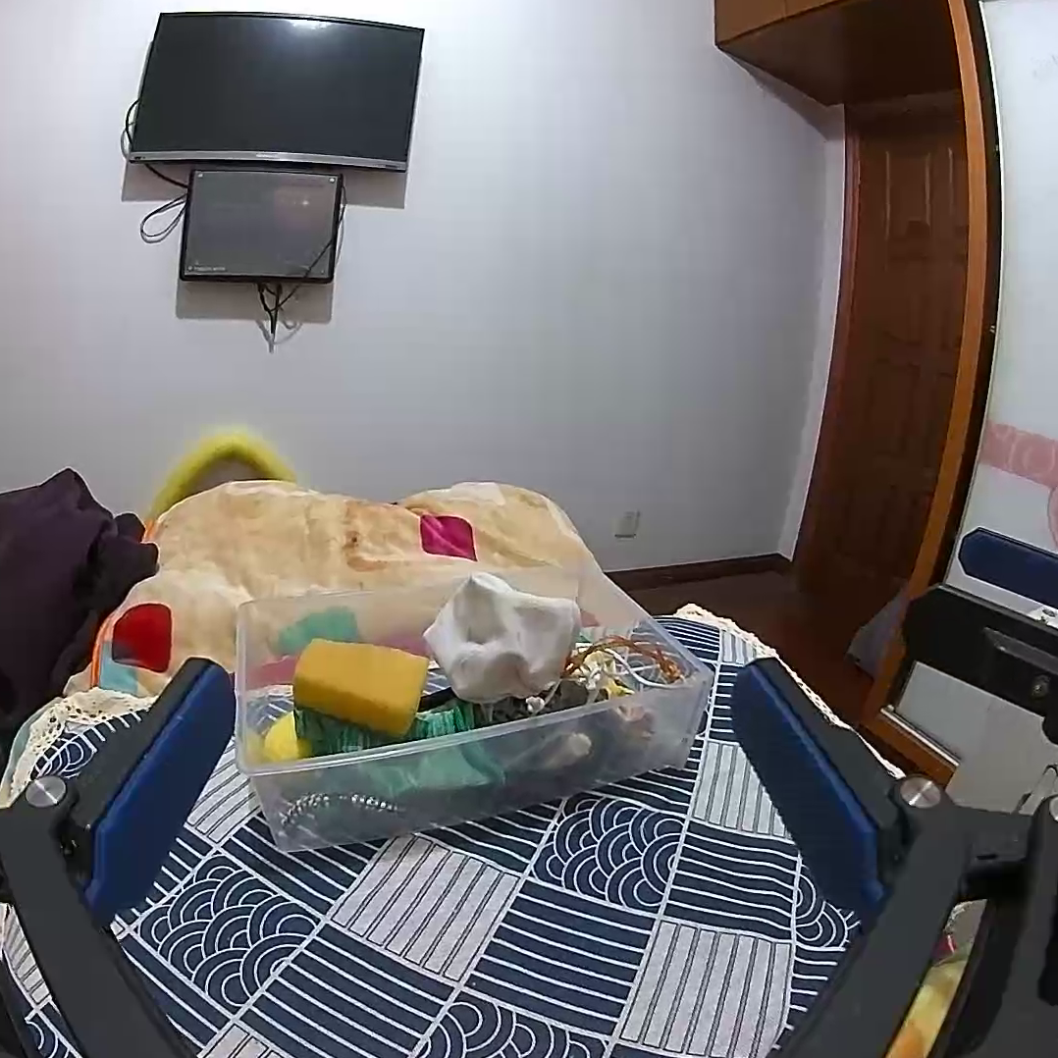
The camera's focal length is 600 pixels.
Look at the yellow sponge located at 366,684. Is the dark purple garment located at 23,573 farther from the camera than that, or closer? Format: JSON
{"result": "farther"}
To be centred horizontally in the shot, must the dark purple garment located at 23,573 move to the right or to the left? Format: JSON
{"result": "right"}
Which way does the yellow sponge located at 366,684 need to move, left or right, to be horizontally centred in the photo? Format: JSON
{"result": "right"}
